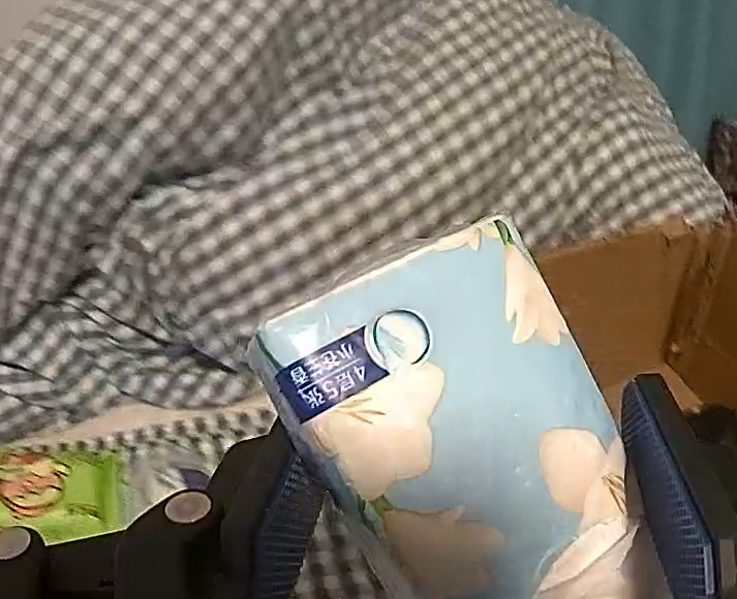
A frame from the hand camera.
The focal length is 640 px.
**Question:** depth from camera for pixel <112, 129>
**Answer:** 412 mm or so.

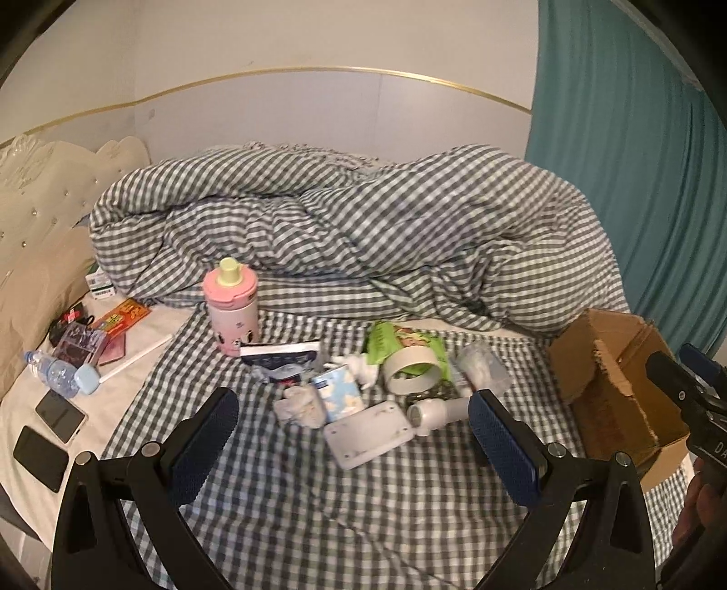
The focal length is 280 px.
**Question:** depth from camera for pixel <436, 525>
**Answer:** 244 mm or so.

